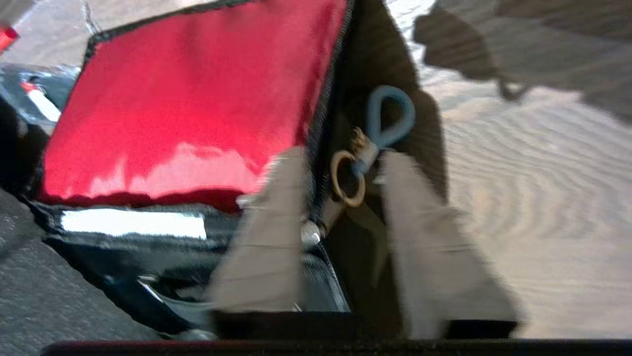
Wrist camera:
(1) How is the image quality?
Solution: The image is blurry, with bright light and strong shadows.
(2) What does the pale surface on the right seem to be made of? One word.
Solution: Wood
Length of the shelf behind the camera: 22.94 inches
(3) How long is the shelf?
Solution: 22.94 inches
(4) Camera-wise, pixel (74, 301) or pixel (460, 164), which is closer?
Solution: Pixel (460, 164).
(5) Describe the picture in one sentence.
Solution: A gripper's two jaws are near a small blue loop with a ring attached, beside a red and black bag on a pale surface.
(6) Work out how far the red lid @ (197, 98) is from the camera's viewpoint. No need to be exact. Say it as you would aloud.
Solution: Eight inches.
